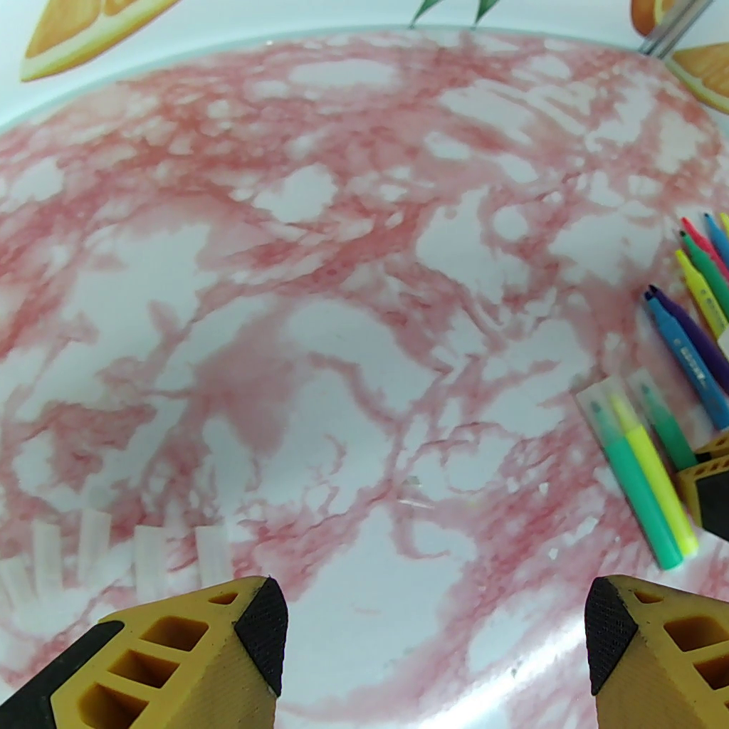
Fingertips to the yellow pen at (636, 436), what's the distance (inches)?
8.5

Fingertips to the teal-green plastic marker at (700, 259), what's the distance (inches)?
14.9

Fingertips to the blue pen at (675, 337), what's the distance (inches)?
11.4

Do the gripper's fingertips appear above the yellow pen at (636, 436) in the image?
no

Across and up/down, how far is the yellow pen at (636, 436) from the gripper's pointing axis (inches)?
right: 5.2, then down: 3.0

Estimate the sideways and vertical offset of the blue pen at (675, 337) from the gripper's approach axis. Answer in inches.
right: 7.3, then down: 1.6

